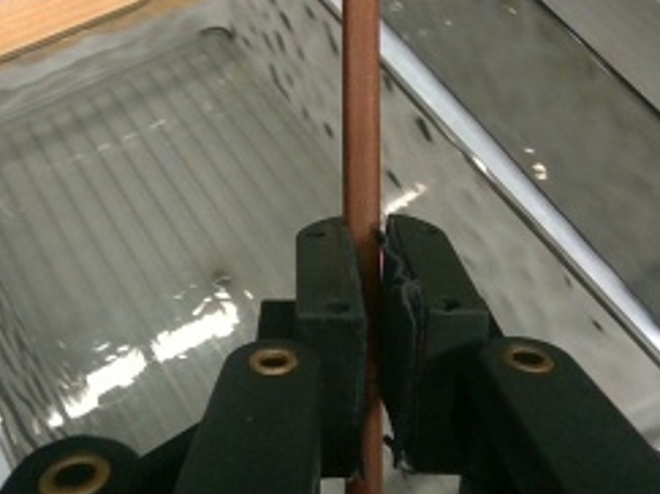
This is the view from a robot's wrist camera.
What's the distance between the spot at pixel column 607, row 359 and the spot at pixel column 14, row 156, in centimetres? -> Between the spot at pixel column 607, row 359 and the spot at pixel column 14, row 156, the distance is 25.2 cm.
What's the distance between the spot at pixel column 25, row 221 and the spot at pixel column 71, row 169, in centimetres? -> Between the spot at pixel column 25, row 221 and the spot at pixel column 71, row 169, the distance is 3.1 cm.
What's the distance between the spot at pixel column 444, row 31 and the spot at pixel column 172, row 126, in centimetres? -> Between the spot at pixel column 444, row 31 and the spot at pixel column 172, row 126, the distance is 13.5 cm.
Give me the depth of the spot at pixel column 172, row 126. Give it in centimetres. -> The depth of the spot at pixel column 172, row 126 is 27.5 cm.
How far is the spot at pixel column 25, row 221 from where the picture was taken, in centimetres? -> Seen from the camera, the spot at pixel column 25, row 221 lies at a depth of 24.8 cm.
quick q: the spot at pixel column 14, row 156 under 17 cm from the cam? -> No
